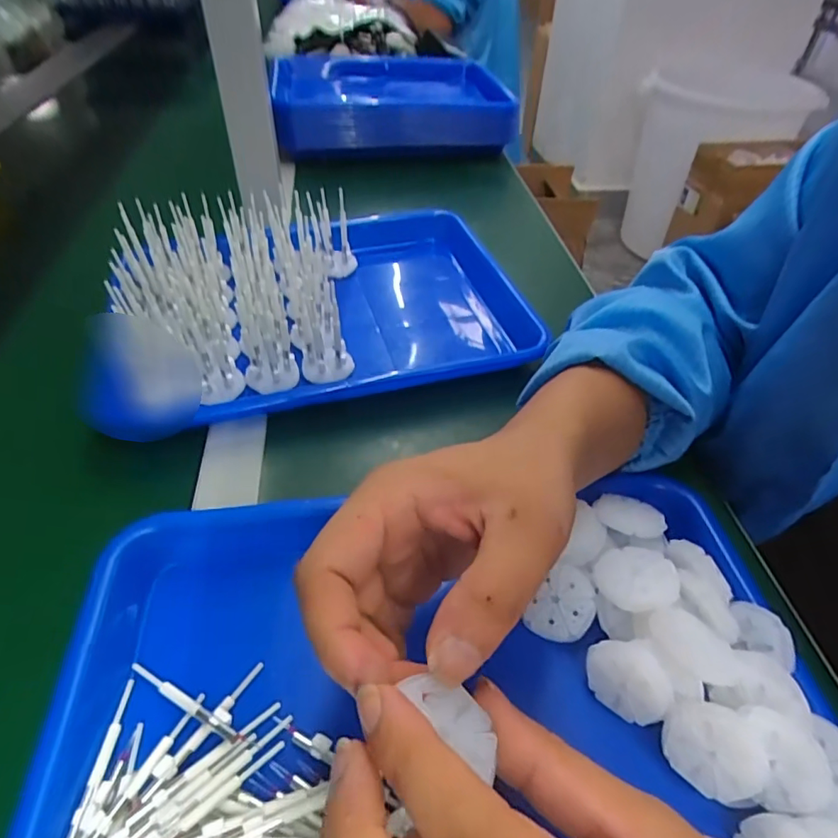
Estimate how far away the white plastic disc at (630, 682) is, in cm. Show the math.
Edges: (588, 682), (672, 683)
Actual span ~ 3.8 cm
Apparent span = sqrt((672 - 588)**2 + (683 - 682)**2) = 84 px
Focal length ~ 530 px
Distance = focal length * actual span / apparent span = 530 * 3.8 / 84 = 24.0 cm
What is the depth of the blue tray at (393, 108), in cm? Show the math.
Edges: (272, 110), (517, 100)
Actual span ~ 36.5 cm
Apparent span = sqrt((517 - 272)**2 + (110 - 100)**2) = 245 px
Distance = focal length * actual span / apparent span = 530 * 36.5 / 245 = 79.0 cm
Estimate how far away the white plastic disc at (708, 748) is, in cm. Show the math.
Edges: (663, 753), (766, 754)
Actual span ~ 4.2 cm
Apparent span = sqrt((766 - 663)**2 + (754 - 753)**2) = 103 px
Distance = focal length * actual span / apparent span = 530 * 4.2 / 103 = 21.6 cm
